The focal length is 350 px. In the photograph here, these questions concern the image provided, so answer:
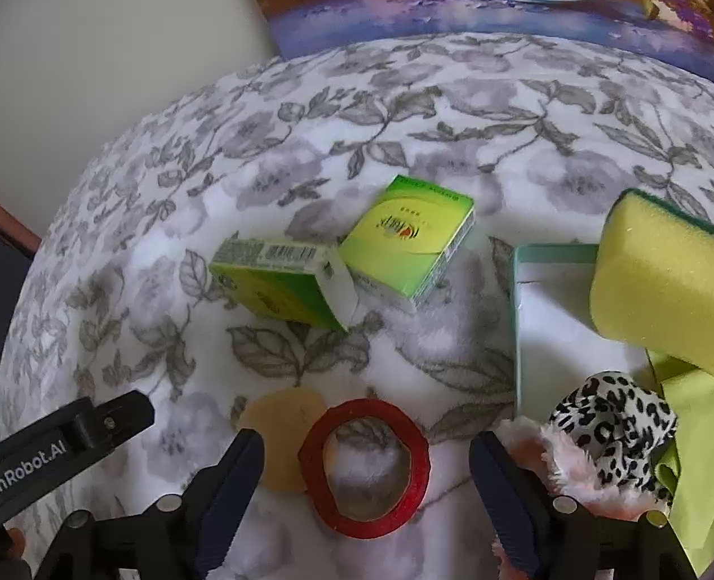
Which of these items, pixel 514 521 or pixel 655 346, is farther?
pixel 655 346

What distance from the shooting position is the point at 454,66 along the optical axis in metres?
0.27

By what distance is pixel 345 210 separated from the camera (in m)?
0.22

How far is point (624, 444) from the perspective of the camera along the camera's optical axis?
0.258 ft

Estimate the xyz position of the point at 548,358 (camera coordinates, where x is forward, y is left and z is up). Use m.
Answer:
(0.137, -0.086, -0.029)

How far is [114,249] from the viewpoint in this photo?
0.994 feet

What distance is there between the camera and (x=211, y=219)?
0.842 ft

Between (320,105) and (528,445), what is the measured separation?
310 millimetres

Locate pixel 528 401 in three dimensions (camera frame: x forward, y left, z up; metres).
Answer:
(0.132, -0.075, -0.046)

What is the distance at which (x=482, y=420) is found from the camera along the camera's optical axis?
13.7cm

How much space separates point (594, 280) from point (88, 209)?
0.59m

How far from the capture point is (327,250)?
145 millimetres

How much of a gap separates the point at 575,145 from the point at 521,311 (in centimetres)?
13.9

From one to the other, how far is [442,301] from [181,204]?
25.3 cm

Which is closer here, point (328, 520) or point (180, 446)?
point (328, 520)

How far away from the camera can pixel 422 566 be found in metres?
0.11

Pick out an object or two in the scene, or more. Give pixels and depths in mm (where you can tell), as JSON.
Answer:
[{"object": "red ring", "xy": [364, 468]}, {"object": "yellow sponge", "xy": [696, 294]}, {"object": "floral blanket", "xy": [470, 112], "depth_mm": 227}, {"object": "teal tray", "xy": [517, 328], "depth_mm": 120}, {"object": "leopard-print scrunchie", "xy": [610, 423], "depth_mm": 86}]

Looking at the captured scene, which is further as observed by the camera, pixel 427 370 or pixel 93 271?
pixel 93 271
